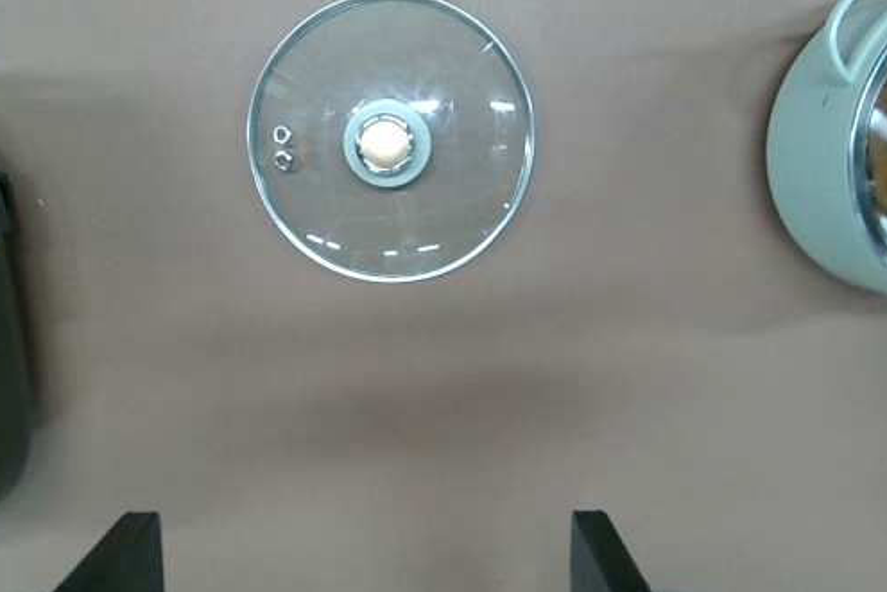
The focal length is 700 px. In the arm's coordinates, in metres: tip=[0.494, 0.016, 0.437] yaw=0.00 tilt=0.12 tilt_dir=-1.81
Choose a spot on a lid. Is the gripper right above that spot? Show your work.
Lid: pixel (393, 117)
Spot straight below the gripper: (415, 229)
Gap right in the image: about -0.014 m
Gap up in the image: about 0.094 m
Image right, in the arm's axes = (cos(yaw), sin(yaw)) = (cos(0.00), sin(0.00)) = (1.000, 0.000)
Image up, in the arm's axes = (-sin(yaw), cos(yaw)) = (0.000, 1.000)
Move = gap right * image right + gap up * image up = -0.014 * (1.000, 0.000) + 0.094 * (0.000, 1.000) = (-0.014, 0.094) m
Target = tip + move = (0.494, 0.016) + (-0.014, 0.094) = (0.480, 0.110) m
Distance to move = sqrt((-0.014)^2 + 0.094^2) = 0.095 m
Lined up (within 0.02 m)? 0.095 >= 0.02, so no
